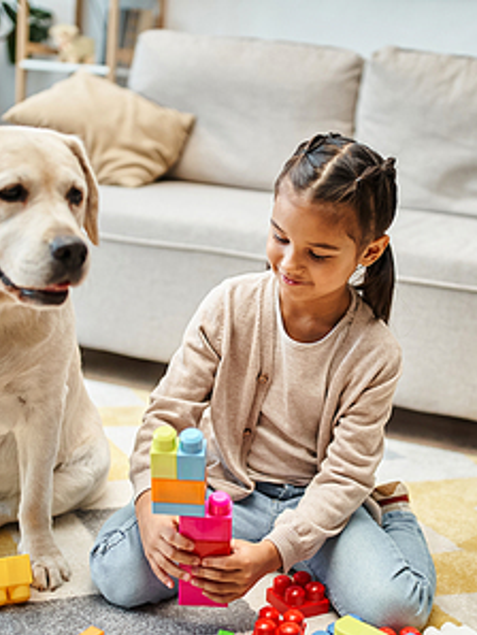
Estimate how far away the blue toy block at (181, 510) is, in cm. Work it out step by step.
Edge pixels: (152, 507), (205, 511)
Actual size ≈ 7.1 cm
Size in pixels = √((205 - 152)² + (511 - 507)²) = 53 px
Focal length ≈ 800 px
Distance from the camera = focal length × actual size / size in pixels = 800 × 7.1 / 53 = 107.2 cm
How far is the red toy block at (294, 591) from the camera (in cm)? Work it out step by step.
Edge pixels: (266, 598), (328, 599)
Actual size ≈ 10.4 cm
Size in pixels = √((328 - 266)² + (599 - 598)²) = 62 px
Distance from the camera = focal length × actual size / size in pixels = 800 × 10.4 / 62 = 134.2 cm
